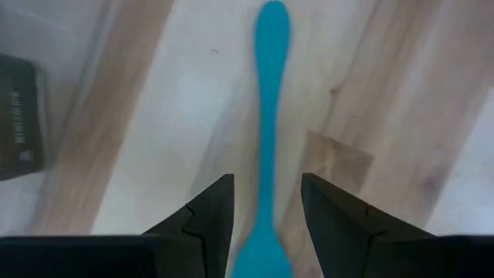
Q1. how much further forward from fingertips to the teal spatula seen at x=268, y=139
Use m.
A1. I'd say 0.03 m.

